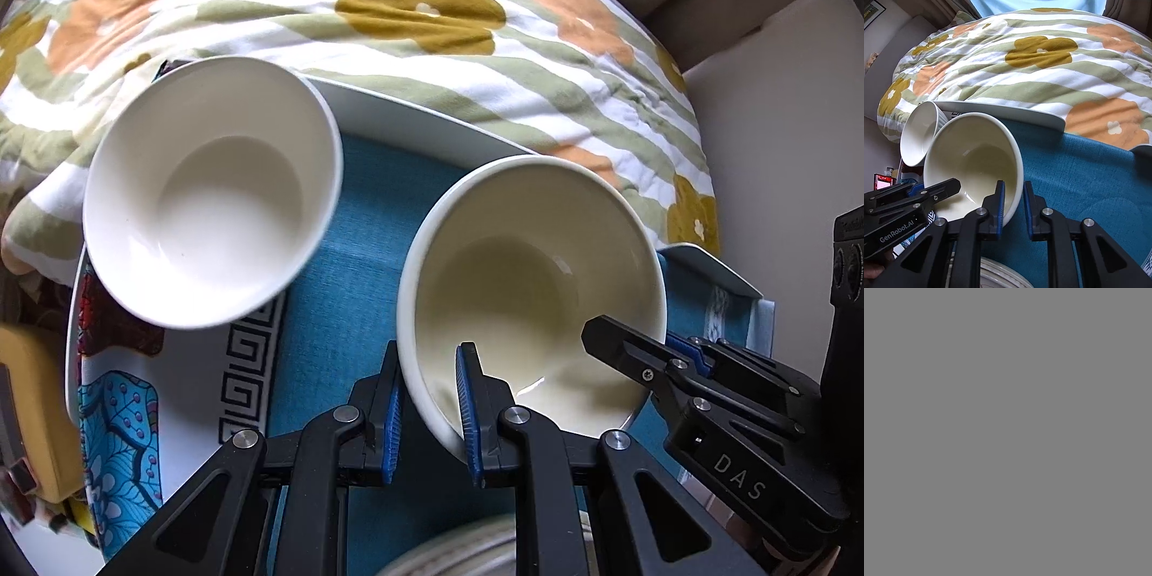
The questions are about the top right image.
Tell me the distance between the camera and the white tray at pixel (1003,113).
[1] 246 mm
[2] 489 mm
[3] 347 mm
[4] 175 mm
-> [4]
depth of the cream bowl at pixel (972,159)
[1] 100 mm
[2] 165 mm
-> [2]
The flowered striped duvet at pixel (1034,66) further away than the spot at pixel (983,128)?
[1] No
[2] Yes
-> [2]
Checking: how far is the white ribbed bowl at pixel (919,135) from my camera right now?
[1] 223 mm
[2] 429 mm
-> [1]
